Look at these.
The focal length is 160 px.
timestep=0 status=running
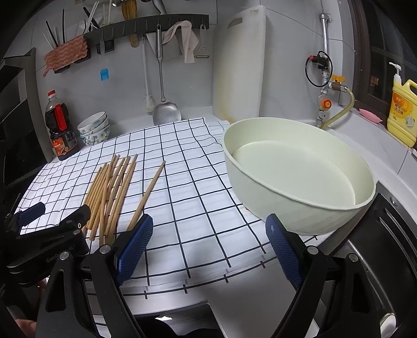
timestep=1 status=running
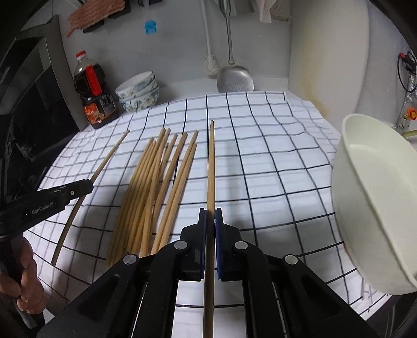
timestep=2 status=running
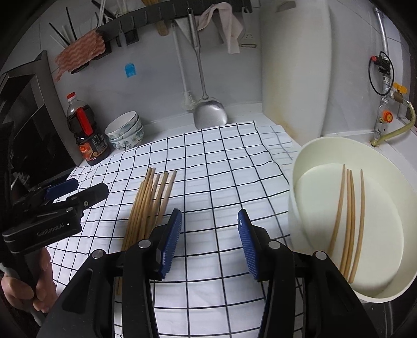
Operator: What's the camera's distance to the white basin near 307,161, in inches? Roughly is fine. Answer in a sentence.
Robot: Measured from the camera, the white basin near 307,161 is 9 inches away.
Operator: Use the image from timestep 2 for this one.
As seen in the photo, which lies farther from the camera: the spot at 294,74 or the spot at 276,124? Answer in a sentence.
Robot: Comparing the spot at 294,74 with the spot at 276,124, the object at greater depth is the spot at 276,124.
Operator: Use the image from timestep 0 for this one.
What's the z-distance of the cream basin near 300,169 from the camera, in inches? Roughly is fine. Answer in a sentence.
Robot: The camera depth at the cream basin near 300,169 is 11 inches.
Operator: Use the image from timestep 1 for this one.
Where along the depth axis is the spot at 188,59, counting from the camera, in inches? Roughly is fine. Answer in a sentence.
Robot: Judging by eye, the spot at 188,59 is 15 inches from the camera.
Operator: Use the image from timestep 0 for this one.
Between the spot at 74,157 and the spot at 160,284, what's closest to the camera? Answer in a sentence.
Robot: Of the spot at 74,157 and the spot at 160,284, the camera is closer to the spot at 160,284.
